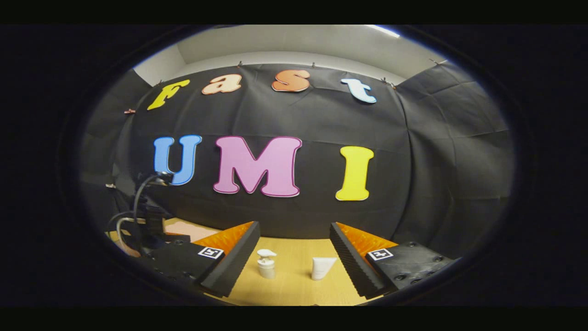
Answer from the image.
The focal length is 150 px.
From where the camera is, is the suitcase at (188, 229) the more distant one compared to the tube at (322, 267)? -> yes
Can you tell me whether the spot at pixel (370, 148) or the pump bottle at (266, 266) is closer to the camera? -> pump bottle at (266, 266)
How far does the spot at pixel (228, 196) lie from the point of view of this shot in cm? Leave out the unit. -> 57.1
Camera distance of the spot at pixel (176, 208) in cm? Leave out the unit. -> 55.5
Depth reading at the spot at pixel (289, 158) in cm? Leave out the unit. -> 58.9
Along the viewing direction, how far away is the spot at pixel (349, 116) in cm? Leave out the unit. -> 62.6
